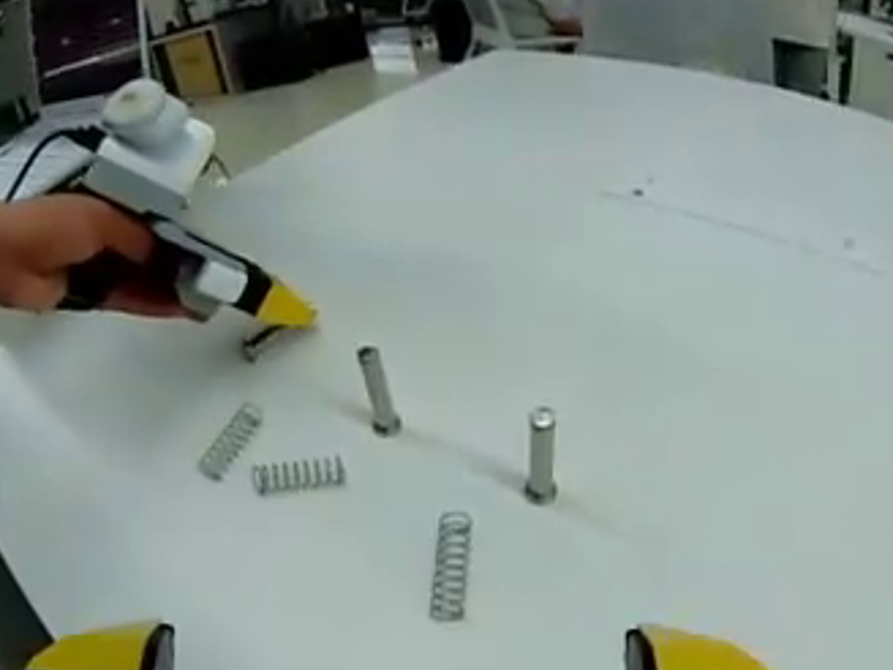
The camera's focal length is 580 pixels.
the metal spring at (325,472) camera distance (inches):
13
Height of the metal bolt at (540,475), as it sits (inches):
2
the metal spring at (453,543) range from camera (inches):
11
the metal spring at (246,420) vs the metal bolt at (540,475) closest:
metal bolt
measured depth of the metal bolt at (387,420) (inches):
13
